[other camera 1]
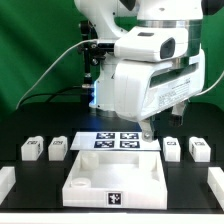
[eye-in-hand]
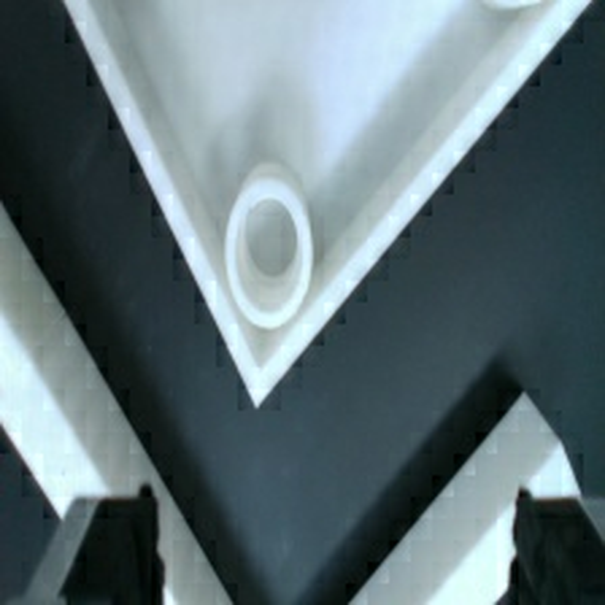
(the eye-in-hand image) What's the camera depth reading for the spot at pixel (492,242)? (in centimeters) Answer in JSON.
{"estimate_cm": 19.1}
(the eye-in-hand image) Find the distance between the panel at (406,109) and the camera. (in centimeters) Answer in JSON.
{"estimate_cm": 17.9}
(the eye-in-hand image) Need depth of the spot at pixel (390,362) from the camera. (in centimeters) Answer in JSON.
{"estimate_cm": 19.9}
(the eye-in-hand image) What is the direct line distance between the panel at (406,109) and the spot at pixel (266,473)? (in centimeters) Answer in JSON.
{"estimate_cm": 11.4}
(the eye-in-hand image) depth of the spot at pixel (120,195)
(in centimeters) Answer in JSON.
{"estimate_cm": 18.0}
